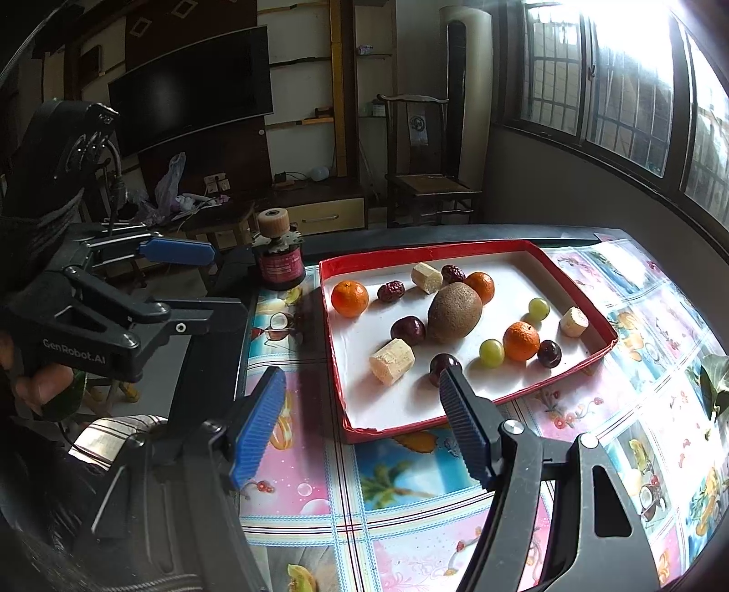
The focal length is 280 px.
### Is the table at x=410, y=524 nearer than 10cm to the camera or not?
no

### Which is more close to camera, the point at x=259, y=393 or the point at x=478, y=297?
the point at x=259, y=393

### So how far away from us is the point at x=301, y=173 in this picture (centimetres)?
186.3cm

